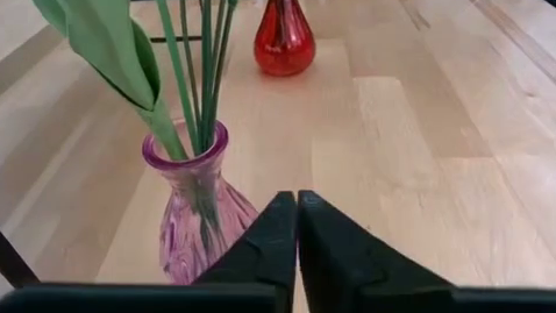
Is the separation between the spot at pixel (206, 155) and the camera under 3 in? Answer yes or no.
no
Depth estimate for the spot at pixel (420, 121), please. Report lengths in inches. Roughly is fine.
roughly 14 in
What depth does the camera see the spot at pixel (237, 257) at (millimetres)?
roughly 67 mm
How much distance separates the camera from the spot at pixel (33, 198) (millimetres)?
roughly 297 mm
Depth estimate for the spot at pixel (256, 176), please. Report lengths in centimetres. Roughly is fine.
roughly 31 cm
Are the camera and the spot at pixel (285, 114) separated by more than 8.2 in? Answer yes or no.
yes
